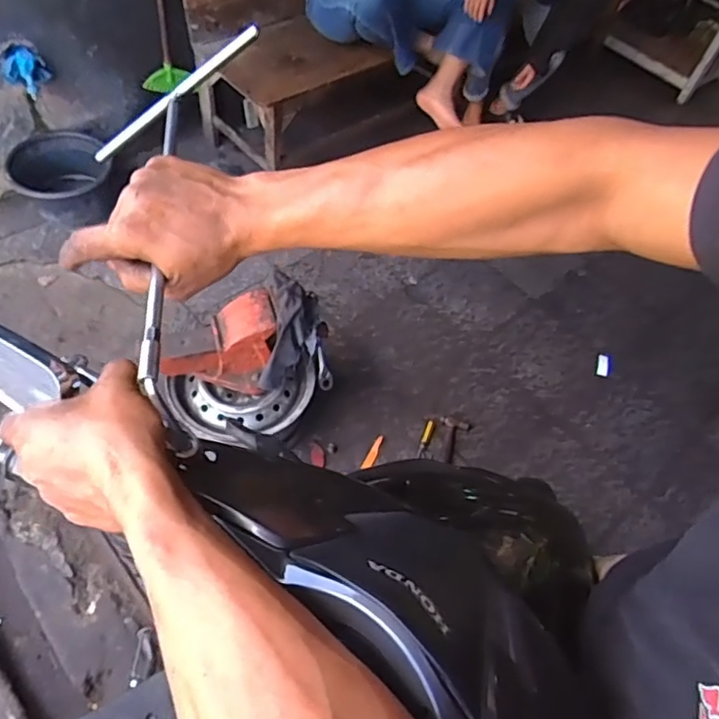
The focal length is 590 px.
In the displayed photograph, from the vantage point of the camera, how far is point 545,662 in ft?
1.245

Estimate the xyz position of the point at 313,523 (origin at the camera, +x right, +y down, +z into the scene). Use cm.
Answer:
(-3.1, 11.1, 39.6)

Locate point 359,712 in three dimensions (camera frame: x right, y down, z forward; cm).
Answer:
(0.0, 16.7, 27.7)

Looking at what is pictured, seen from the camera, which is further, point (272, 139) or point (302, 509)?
point (272, 139)

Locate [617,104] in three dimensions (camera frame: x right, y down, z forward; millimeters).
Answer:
(1047, -1035, 2377)

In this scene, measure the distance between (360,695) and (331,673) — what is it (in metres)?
0.018

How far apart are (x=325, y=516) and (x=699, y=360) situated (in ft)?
5.435

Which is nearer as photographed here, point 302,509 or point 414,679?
point 414,679

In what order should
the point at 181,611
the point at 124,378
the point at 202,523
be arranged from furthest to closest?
1. the point at 124,378
2. the point at 202,523
3. the point at 181,611

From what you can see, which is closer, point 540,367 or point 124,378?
point 124,378

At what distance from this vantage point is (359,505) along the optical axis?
431 mm

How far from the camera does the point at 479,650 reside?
353mm

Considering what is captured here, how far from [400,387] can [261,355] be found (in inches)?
16.54

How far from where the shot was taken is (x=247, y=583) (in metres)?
0.309

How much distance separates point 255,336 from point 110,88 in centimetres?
103.0

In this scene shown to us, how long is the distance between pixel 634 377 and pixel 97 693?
5.125ft

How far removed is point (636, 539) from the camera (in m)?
1.425

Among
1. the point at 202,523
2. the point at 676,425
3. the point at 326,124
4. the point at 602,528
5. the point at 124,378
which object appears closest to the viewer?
the point at 202,523

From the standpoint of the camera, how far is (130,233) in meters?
0.383

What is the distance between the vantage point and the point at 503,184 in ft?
1.181

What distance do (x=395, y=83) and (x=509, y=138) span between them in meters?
1.590

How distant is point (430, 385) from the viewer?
1.590 m

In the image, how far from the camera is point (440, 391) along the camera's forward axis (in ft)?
5.201
